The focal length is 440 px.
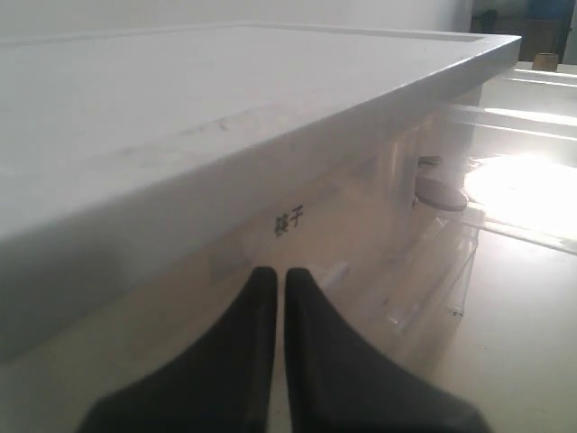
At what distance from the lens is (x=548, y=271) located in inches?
18.54

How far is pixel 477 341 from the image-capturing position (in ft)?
1.238

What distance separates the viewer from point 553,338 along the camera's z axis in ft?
1.249

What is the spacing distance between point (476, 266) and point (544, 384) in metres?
0.160

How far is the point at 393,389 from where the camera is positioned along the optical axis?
6.2 centimetres

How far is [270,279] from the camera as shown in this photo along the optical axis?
10.7cm

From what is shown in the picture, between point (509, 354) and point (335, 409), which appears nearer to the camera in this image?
point (335, 409)

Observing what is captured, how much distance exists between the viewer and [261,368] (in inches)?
2.67

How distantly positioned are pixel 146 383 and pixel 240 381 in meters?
0.013

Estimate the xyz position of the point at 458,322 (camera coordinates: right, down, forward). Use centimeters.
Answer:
(15.3, 11.2, 39.9)

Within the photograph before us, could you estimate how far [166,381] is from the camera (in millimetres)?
63

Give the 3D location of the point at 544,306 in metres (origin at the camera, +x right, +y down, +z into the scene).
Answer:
(0.242, 0.103, 0.421)

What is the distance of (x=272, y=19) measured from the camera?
78.4 cm

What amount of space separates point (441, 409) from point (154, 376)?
39 mm

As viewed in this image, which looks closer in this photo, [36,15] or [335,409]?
[335,409]

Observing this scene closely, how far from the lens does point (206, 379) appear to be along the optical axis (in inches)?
2.49

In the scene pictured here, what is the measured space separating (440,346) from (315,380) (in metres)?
0.343

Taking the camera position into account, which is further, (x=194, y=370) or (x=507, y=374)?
(x=507, y=374)

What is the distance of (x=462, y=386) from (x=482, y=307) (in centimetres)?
10.8

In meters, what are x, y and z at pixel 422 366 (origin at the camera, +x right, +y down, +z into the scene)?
(0.105, 0.132, 0.347)
